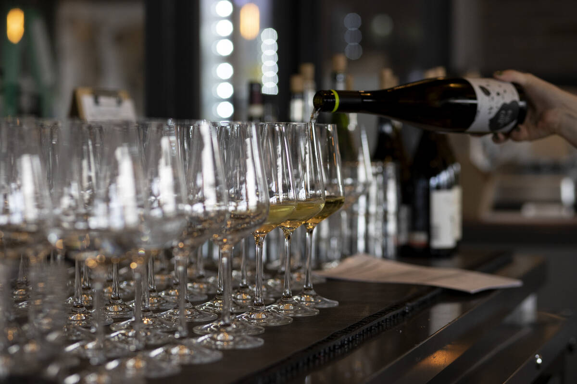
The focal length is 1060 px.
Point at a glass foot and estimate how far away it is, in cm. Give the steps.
Pixel: (143, 367)
Edges: (105, 365), (180, 369)
Size in pixels = √((180 - 105)² + (369 - 365)²) = 75 px
Real size ≈ 6.5 cm
Distance = focal length × real size / size in pixels = 1060 × 6.5 / 75 = 91.9 cm
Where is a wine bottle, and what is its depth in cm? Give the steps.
Pixel: (438, 103)
Edges: (313, 100), (526, 107)
Size in pixels = √((526 - 313)² + (107 - 100)²) = 213 px
Real size ≈ 29.2 cm
Distance = focal length × real size / size in pixels = 1060 × 29.2 / 213 = 145.3 cm
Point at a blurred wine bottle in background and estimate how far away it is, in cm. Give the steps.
Pixel: (390, 182)
Edges: (388, 68), (392, 256)
Size in pixels = √((392 - 388)² + (256 - 68)²) = 188 px
Real size ≈ 30.3 cm
Distance = focal length × real size / size in pixels = 1060 × 30.3 / 188 = 170.8 cm
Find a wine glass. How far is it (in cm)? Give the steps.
Pixel: (195, 233)
Edges: (185, 362), (206, 122)
Size in pixels = √((206 - 185)² + (362 - 122)²) = 241 px
Real size ≈ 22.6 cm
Distance = focal length × real size / size in pixels = 1060 × 22.6 / 241 = 99.4 cm
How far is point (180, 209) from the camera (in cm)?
93.8
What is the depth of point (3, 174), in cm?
92.6
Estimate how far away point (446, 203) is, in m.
1.655
